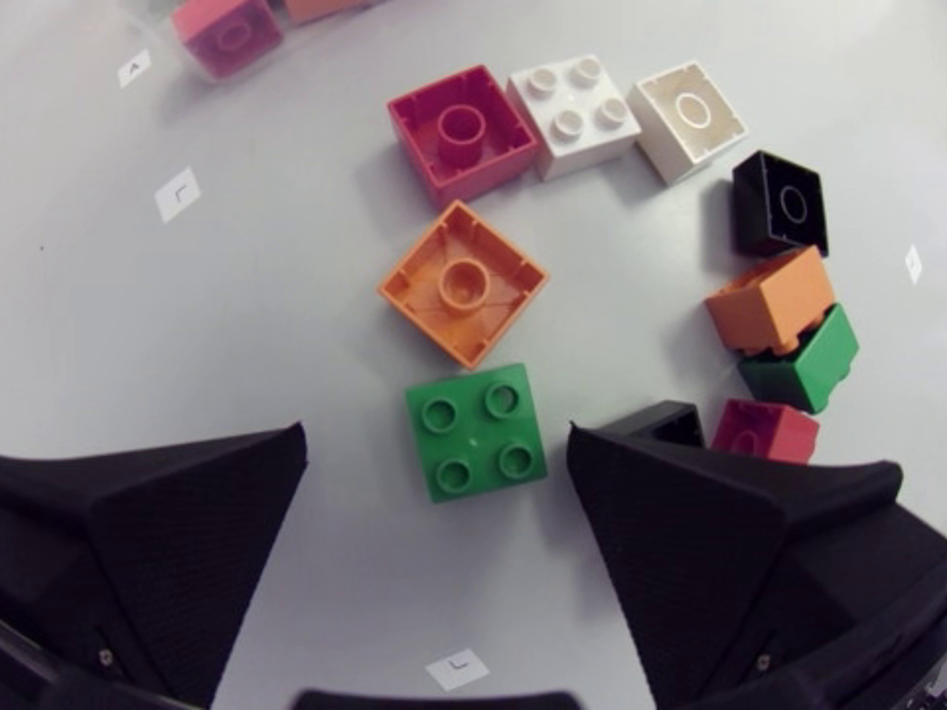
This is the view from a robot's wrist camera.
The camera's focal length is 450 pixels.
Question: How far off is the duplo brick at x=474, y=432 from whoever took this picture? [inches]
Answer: From the lens, the duplo brick at x=474, y=432 is about 4.4 inches away.

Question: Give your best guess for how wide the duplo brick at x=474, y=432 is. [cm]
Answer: To fit around the duplo brick at x=474, y=432, the fingers should spread 3.1 centimetres.

